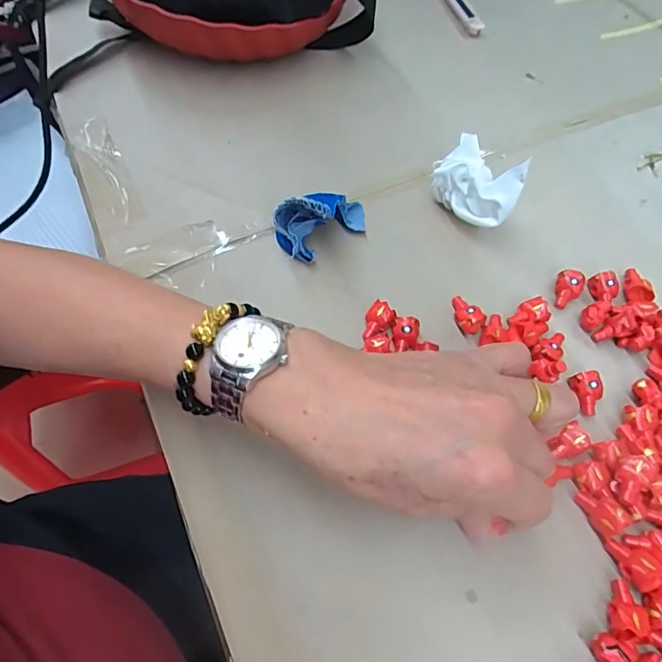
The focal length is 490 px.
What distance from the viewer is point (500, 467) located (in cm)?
18.8

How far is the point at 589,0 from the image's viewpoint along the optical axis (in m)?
0.52

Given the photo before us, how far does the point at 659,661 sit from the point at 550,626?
45 millimetres

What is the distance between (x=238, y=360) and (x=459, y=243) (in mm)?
204

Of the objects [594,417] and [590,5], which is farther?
[590,5]

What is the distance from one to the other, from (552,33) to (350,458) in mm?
498

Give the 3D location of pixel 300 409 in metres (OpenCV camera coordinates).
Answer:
(-0.013, 0.033, 0.204)

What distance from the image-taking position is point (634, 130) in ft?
1.35

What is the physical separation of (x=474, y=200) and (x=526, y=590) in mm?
241

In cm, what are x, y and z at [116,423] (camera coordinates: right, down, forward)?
(-43.5, 18.8, 99.6)

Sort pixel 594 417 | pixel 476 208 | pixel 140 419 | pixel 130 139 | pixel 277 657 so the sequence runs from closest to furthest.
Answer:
pixel 277 657 < pixel 594 417 < pixel 476 208 < pixel 130 139 < pixel 140 419

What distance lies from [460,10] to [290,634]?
56.4cm

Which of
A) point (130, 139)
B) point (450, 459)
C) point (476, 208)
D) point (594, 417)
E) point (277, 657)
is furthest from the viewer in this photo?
point (130, 139)

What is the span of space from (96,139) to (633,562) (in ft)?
1.49

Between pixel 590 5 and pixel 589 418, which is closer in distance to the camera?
pixel 589 418

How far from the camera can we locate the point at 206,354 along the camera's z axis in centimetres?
21.4

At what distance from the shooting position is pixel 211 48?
0.42 meters

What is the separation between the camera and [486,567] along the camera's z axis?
24.5 cm

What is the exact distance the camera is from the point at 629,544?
0.25 meters

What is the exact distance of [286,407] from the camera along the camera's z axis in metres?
0.20

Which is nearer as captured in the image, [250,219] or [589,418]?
[589,418]

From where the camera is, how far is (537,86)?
442 millimetres

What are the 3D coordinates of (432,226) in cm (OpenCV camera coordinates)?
(7.4, -7.6, 35.4)
